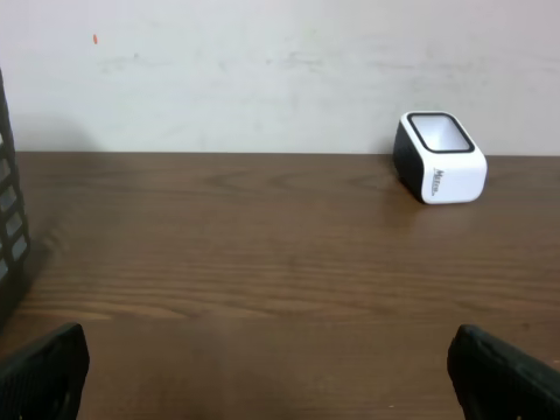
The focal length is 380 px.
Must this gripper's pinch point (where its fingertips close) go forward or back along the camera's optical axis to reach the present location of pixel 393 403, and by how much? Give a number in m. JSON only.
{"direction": "forward", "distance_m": 0.166}

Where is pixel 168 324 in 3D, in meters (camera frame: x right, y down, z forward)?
(-0.092, 0.095, 0.309)

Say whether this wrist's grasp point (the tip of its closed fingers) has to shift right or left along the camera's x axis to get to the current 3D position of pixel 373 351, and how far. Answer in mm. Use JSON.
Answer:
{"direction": "right", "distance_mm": 77}

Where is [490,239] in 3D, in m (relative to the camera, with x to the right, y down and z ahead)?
(0.239, 0.034, 0.437)

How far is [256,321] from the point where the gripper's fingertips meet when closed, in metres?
0.23

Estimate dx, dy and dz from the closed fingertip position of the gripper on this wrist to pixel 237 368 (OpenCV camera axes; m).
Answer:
(-0.028, 0.083, 0.183)

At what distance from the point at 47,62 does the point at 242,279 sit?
0.44 meters

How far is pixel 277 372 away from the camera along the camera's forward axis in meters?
0.28

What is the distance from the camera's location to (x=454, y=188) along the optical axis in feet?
1.61

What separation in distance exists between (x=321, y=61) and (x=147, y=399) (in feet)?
1.58

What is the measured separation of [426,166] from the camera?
0.47 m

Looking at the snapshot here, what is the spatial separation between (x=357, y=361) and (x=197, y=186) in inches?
12.61

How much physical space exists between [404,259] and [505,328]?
0.11 metres

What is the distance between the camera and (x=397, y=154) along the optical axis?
21.95 inches

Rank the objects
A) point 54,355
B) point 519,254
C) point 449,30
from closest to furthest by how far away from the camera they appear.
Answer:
point 54,355 < point 519,254 < point 449,30

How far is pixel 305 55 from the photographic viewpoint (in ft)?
1.79

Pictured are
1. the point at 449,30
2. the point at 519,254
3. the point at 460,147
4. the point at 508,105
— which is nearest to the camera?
the point at 519,254

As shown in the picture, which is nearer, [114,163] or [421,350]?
[421,350]

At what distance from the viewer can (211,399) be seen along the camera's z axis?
256 millimetres

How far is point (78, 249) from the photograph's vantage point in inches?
15.22

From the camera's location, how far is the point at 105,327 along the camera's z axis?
30.3 cm

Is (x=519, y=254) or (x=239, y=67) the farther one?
(x=239, y=67)

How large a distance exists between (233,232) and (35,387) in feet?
1.15

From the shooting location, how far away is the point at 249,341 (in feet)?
0.98

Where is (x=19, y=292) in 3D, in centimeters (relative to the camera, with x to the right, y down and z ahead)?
(-23.3, 7.3, 32.7)

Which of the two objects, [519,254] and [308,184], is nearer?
[519,254]

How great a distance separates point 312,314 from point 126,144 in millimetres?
432
